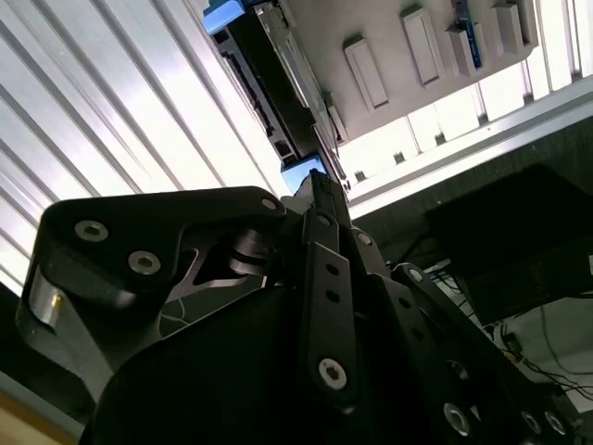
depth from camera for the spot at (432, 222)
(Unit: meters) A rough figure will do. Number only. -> 1.31
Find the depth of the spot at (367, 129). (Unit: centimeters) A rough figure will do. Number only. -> 32
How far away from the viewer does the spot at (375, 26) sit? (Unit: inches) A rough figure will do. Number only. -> 11
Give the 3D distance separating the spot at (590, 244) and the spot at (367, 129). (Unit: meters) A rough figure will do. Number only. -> 0.96
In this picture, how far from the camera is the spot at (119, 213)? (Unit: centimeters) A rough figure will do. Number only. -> 9
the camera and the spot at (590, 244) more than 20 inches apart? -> yes
